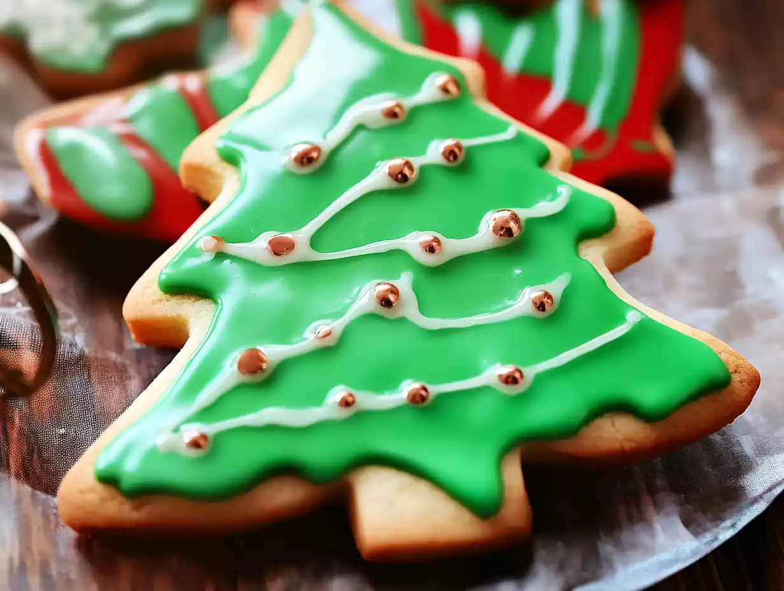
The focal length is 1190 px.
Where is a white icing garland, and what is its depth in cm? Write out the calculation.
Location: (387, 400)
Endpoints: (160, 443), (638, 318)
Size in the image = sqrt((638 - 160)**2 + (443 - 318)**2) = 494 px
Real size ~ 6.0 cm
Depth = focal length * real size / size in the image = 1190 * 6.0 / 494 = 14.5 cm
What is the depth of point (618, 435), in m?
0.148
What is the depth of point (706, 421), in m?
0.150
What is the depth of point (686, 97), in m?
0.199
